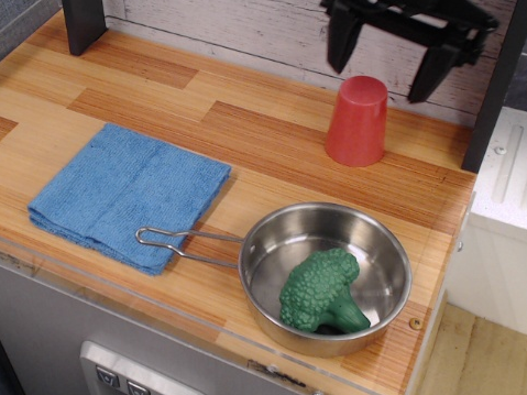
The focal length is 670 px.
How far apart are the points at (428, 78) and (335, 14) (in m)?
0.07
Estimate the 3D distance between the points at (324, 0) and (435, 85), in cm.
8.6
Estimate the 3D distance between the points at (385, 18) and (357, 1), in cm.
2.0
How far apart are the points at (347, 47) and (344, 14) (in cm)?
2.9
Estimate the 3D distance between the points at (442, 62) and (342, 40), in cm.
6.2
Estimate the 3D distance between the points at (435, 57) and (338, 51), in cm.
6.1
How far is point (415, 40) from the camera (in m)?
0.40
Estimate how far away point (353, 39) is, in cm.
43.8
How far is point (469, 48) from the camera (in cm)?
39.0
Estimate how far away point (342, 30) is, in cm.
41.2
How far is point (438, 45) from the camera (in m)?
0.39
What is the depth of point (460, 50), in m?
0.38
